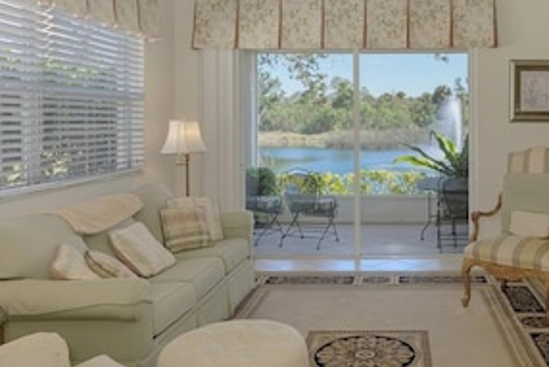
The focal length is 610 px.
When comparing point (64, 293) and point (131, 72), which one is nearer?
point (64, 293)

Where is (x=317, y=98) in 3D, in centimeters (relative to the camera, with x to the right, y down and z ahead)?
(46, -87, 625)

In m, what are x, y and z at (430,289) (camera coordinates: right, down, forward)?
(1.33, 0.89, 5.08)

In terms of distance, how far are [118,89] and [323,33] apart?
1.96 metres

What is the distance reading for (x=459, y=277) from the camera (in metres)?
5.37

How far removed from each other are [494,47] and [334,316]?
3013mm

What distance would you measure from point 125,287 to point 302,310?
1.81 meters

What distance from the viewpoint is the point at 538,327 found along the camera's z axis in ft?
13.2

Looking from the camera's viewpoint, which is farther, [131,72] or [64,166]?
[131,72]

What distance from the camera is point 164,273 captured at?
4.20 m

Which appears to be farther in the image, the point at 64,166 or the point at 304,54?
the point at 304,54

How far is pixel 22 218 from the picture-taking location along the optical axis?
3854 millimetres

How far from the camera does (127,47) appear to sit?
5.65 metres

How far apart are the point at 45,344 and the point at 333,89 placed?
425 centimetres

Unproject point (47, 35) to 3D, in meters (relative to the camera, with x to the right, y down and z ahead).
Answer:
(-1.52, -1.03, 4.49)

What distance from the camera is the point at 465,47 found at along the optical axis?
566 centimetres

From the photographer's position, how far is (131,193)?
4906 millimetres

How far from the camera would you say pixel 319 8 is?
5.96 m

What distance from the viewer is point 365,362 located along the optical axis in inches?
145

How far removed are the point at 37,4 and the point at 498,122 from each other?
4.03 metres

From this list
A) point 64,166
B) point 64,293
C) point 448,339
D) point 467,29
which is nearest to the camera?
point 64,293

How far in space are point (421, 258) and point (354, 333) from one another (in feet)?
7.05

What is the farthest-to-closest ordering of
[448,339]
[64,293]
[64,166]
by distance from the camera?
[64,166] → [448,339] → [64,293]
